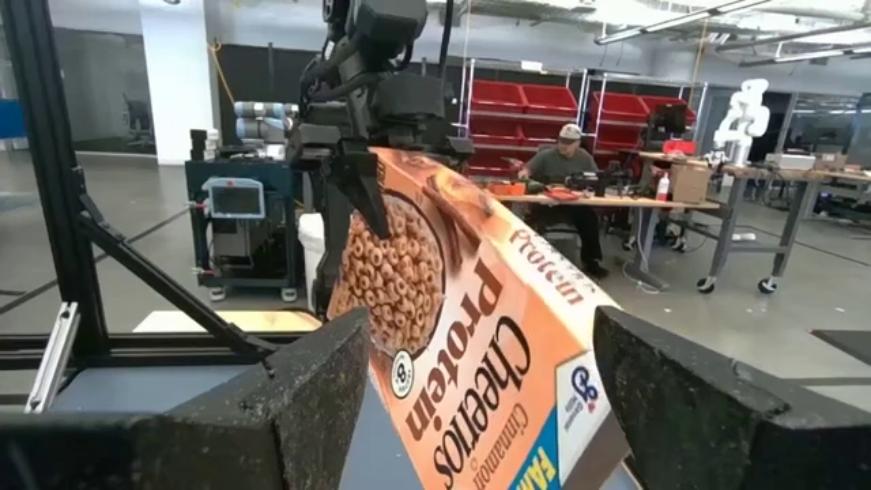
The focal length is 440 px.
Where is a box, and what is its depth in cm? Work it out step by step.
Position in the image: (690, 176)
Opposite edges: (671, 183), (708, 183)
Apparent size = 708 − 671 = 37 px
Physical size ≈ 25.8 cm
Depth = focal length × physical size / apparent size = 440 × 25.8 / 37 = 306.8 cm
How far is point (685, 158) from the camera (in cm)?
336.7
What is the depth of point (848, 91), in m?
4.762
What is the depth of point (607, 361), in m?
0.097
